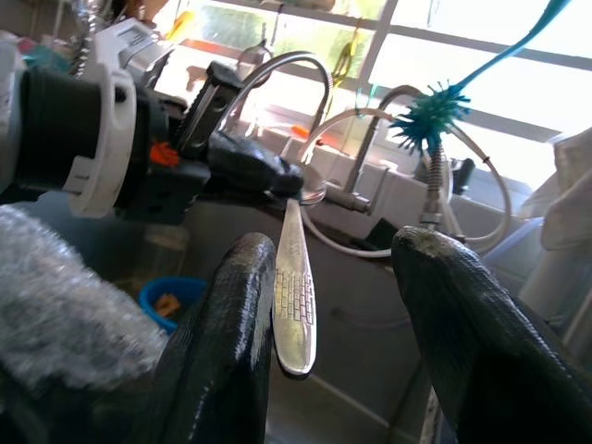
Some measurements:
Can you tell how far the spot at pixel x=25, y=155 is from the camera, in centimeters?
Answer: The spot at pixel x=25, y=155 sits about 12.5 cm away.
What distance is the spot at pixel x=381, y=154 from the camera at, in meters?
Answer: 0.627 m.
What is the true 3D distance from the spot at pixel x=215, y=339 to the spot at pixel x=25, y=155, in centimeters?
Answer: Best guess: 11.2 cm.
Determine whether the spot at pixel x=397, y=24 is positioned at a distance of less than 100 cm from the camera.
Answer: Yes.
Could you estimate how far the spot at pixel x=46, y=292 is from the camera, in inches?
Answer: Its depth is about 7.0 in.
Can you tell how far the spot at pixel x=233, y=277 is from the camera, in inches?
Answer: I'd say 2.8 in.
